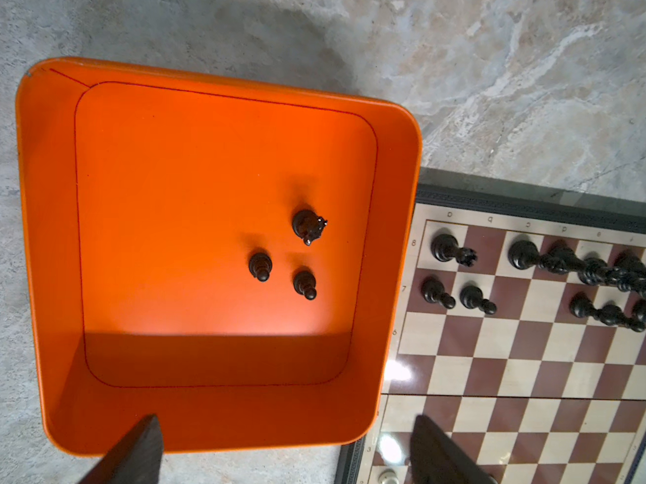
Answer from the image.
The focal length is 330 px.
What's the distance between point (626, 196) and point (566, 5) (metres)?
roughly 0.145 m
Where in the image can you see an orange tray?
(45, 244)
Depth estimate for point (481, 154), please. Report lengths in metres.
roughly 0.248 m
